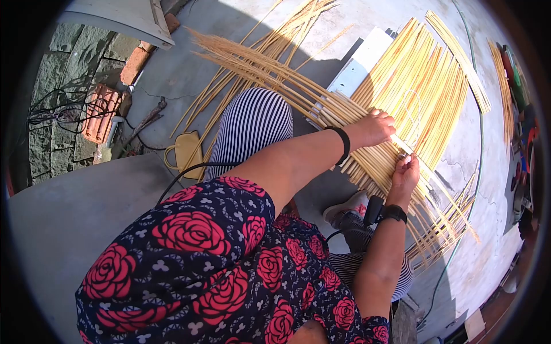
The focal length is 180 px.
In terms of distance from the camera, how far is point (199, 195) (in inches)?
5.24

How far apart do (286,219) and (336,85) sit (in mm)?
357

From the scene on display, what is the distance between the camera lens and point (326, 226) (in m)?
0.77

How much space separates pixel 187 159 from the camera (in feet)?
2.33

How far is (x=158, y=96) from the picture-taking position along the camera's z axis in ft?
2.26

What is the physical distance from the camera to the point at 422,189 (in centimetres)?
42.5

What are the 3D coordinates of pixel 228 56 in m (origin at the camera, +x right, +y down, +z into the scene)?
(-0.120, -0.317, 0.365)

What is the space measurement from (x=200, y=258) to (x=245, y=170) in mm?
119

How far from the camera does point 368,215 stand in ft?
1.16

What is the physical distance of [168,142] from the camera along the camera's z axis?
2.456 ft

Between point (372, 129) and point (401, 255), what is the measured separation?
0.28 meters

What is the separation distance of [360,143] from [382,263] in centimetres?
25.4

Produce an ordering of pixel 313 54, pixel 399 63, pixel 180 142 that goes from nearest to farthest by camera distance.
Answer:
pixel 399 63, pixel 313 54, pixel 180 142

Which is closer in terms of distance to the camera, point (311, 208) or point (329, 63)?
point (329, 63)

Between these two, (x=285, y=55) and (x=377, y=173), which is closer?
(x=377, y=173)

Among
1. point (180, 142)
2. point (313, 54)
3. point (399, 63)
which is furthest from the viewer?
point (180, 142)

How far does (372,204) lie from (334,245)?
520 millimetres

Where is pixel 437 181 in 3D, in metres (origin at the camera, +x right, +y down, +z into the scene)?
(0.500, 0.008, 0.374)

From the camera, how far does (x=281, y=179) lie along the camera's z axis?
0.21 meters

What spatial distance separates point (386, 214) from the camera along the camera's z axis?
0.34 meters

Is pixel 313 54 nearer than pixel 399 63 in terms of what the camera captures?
No

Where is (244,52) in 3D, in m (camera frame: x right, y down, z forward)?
(-0.082, -0.336, 0.376)

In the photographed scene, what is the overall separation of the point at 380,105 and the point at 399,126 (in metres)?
0.08
